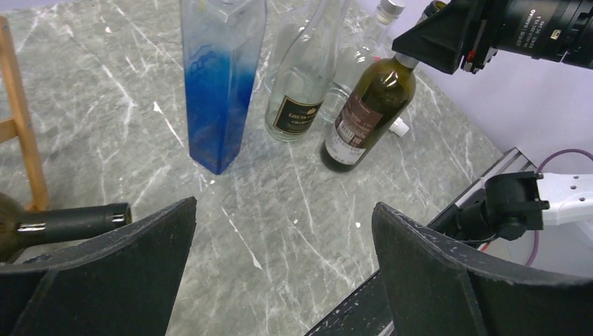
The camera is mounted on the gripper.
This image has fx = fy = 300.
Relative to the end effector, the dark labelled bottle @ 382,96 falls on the right.
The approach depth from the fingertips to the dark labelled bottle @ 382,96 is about 23.5cm.
